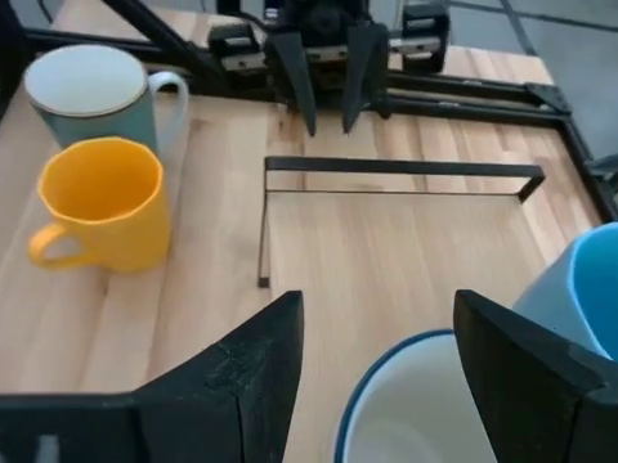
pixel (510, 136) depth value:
0.579 meters
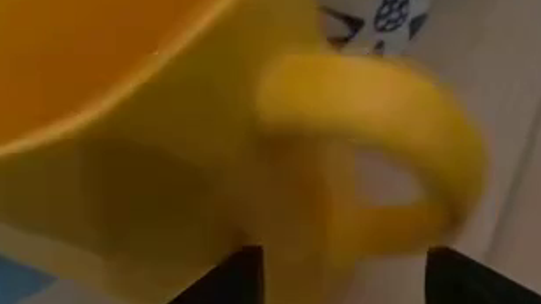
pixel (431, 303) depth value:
0.101 meters
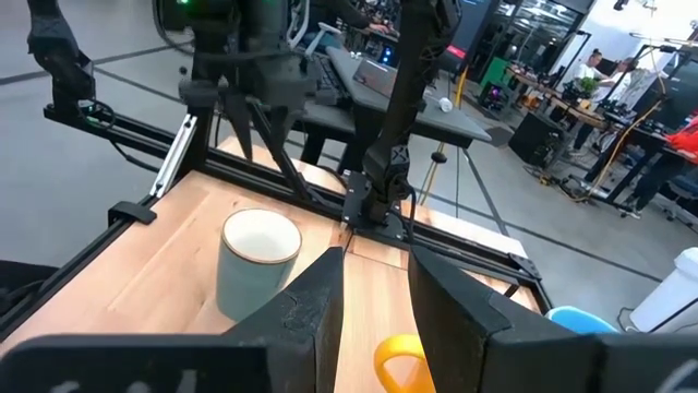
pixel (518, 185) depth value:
3.946 meters
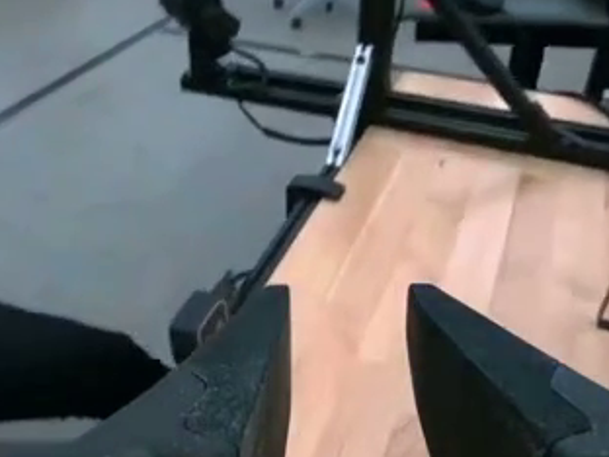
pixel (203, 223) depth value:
2.099 meters
